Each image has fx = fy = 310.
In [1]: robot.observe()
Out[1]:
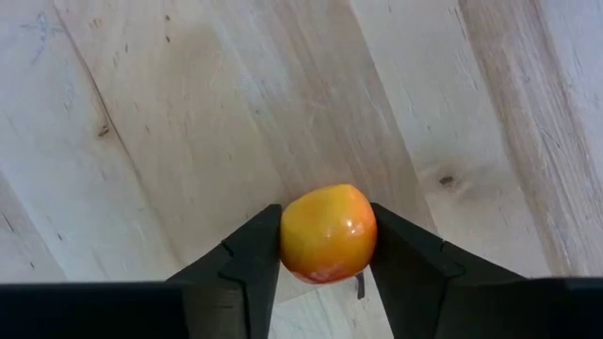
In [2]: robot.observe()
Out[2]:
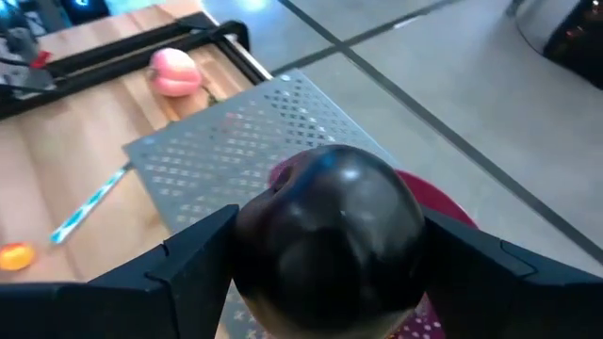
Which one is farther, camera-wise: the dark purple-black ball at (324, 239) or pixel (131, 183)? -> Pixel (131, 183) lies farther out.
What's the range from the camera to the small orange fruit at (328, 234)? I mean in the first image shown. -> It's about 3.3 in away.
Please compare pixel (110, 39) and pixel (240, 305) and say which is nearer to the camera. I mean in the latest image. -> I'd say pixel (240, 305).
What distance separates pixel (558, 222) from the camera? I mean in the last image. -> Pixel (558, 222) sits about 55.1 in away.
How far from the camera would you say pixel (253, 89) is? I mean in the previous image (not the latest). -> Looks like 3.9 in.
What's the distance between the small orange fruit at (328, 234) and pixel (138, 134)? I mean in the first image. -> Around 2.8 in, point to point.
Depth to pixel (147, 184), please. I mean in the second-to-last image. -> Roughly 4.1 in from the viewpoint.
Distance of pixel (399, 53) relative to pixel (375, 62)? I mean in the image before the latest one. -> That's roughly 0.3 in.
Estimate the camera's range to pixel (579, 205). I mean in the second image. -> 57.6 in from the camera.
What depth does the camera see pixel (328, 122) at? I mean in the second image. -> It's 13.3 in away.
